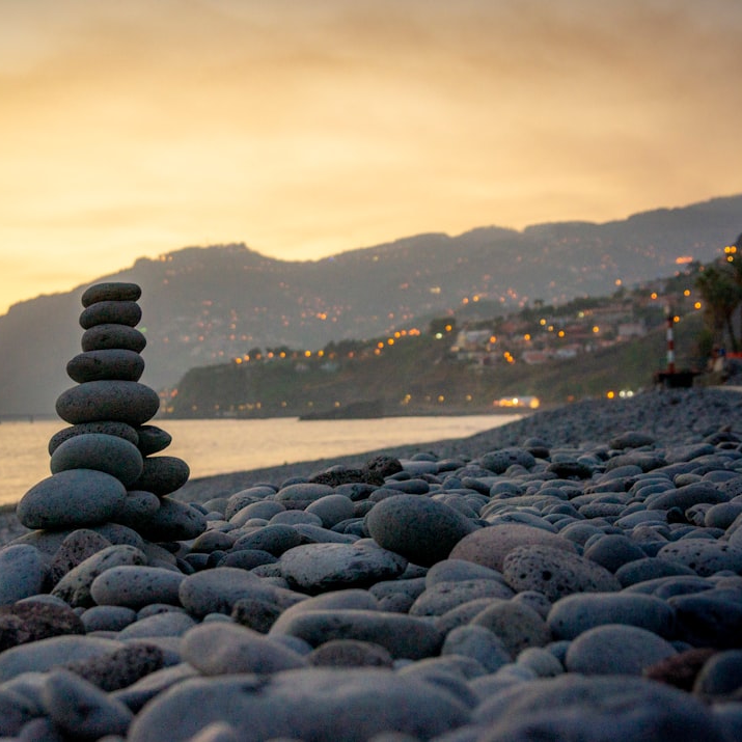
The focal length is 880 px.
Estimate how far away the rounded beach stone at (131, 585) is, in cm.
355.9
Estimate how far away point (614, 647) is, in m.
2.447
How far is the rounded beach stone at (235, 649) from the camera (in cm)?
236.7
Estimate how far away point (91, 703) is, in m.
2.135
